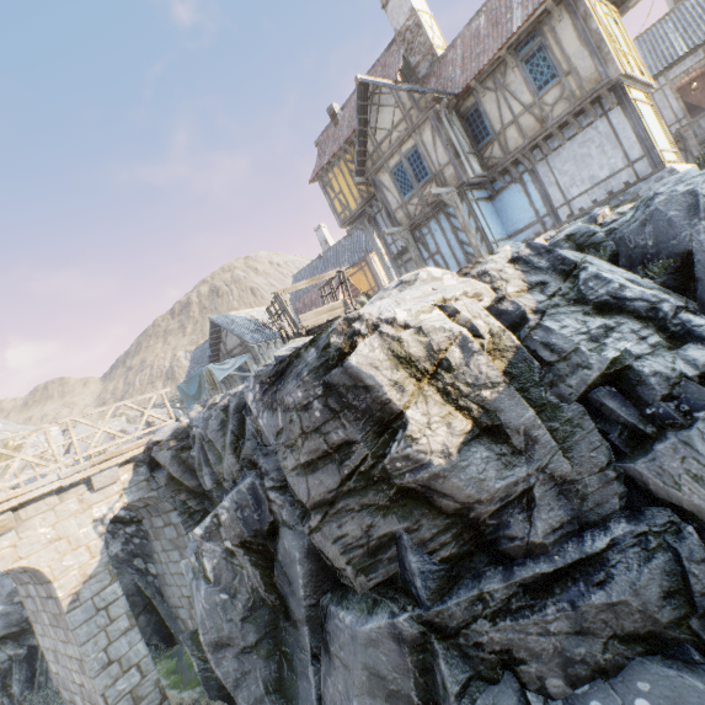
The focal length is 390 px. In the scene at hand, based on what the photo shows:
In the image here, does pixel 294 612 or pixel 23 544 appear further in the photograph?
pixel 23 544

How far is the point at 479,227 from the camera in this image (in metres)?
15.1

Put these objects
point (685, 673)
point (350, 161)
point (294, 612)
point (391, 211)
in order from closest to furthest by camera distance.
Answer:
point (685, 673)
point (294, 612)
point (391, 211)
point (350, 161)

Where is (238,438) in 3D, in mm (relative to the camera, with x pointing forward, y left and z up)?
(8227, 2442, -1836)

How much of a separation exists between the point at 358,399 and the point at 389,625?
346cm

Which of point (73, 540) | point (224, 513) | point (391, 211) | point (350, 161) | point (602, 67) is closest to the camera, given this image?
point (224, 513)

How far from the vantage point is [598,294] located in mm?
6680

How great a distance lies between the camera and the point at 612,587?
5291 mm

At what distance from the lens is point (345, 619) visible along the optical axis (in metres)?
6.32

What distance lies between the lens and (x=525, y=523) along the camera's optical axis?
5.79m

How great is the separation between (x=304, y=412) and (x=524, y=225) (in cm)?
1292

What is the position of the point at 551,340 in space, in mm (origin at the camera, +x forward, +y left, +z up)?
(6033, -2978, 176)

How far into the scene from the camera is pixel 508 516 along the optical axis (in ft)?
19.2

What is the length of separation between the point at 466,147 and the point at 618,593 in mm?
14643

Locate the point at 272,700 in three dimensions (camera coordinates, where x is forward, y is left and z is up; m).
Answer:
(7.52, 1.58, -6.83)

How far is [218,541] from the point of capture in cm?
792

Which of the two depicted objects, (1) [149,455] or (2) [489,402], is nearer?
(2) [489,402]

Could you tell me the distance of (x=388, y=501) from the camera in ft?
20.7

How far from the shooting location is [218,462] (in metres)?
8.59

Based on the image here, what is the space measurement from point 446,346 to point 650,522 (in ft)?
11.8

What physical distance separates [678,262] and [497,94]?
1029 centimetres

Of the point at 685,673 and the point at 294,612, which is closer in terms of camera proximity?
the point at 685,673

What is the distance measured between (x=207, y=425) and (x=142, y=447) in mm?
2800
